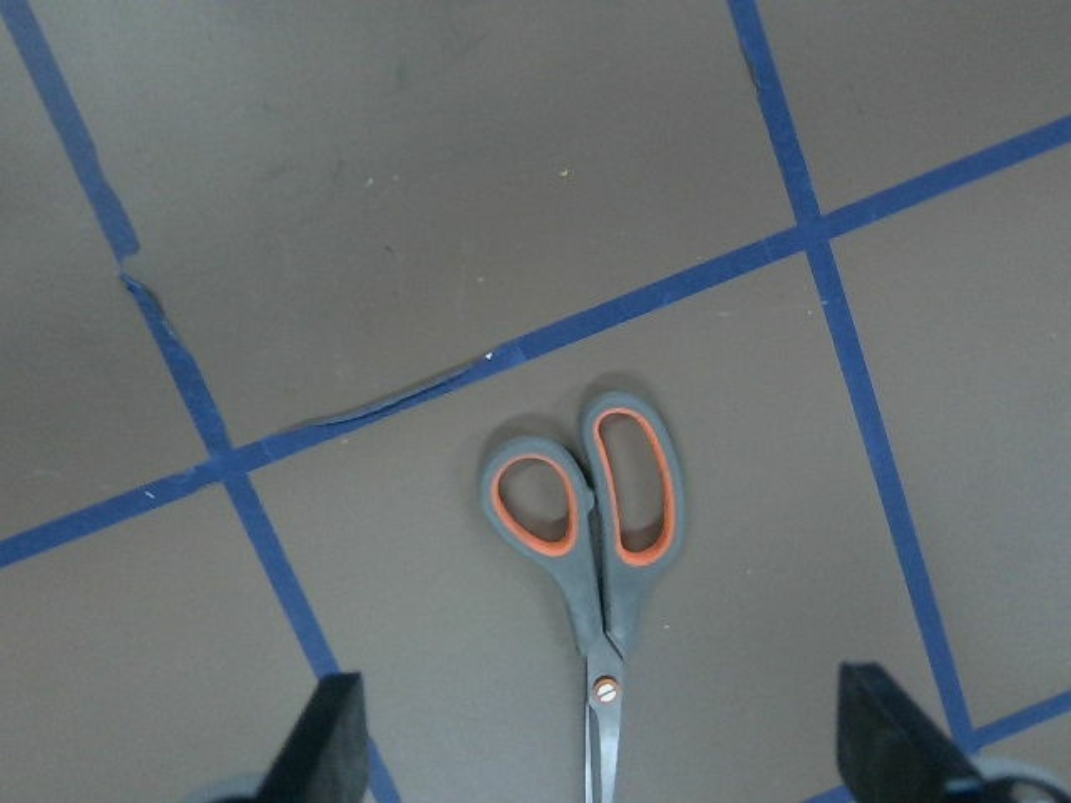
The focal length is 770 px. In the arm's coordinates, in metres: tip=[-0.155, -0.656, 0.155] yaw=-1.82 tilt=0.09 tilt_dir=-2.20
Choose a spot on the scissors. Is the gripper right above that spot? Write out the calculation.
Scissors: pixel (604, 577)
Going straight down, the gripper lands at: (539, 503)
Gap right in the image ≈ 0.025 m
Gap up in the image ≈ -0.029 m
Image right, in the arm's axes = (cos(yaw), sin(yaw)) = (cos(-1.82), sin(-1.82)) = (-0.247, -0.969)
Image up, in the arm's axes = (-sin(yaw), cos(yaw)) = (0.969, -0.247)
Move = gap right × image right + gap up × image up = 0.025 × (-0.247, -0.969) + (-0.029) × (0.969, -0.247) = (-0.034, -0.017) m
Goal = tip + move = (-0.155, -0.656) + (-0.034, -0.017) = (-0.189, -0.673) m
Distance to move = √((-0.034)² + (-0.017)²) = 0.038 m
Lined up (within 0.02 m)? 0.038 ≥ 0.02, so no
